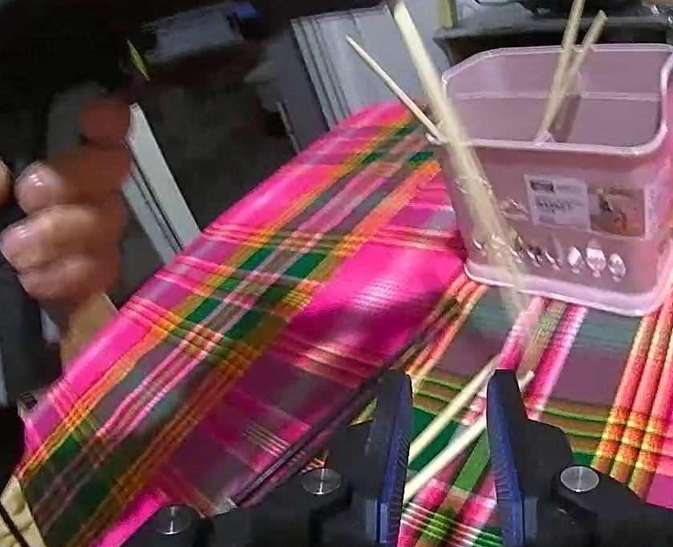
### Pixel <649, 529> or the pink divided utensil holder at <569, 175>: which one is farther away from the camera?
The pink divided utensil holder at <569, 175>.

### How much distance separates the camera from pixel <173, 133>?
291.1 cm.

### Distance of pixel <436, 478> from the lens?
23.1 cm.

